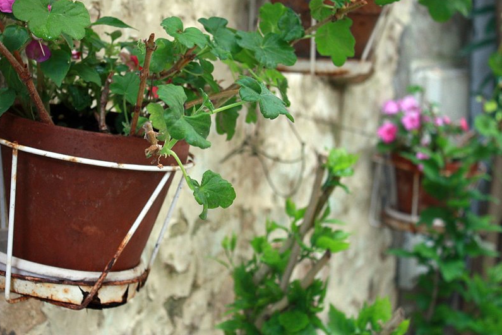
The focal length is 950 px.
The background potted plant at [418, 144] measures 20.5 cm across.
Out of the terracotta flower pot at [79, 195] and the background potted plant at [418, 144], closest to the camera is the terracotta flower pot.
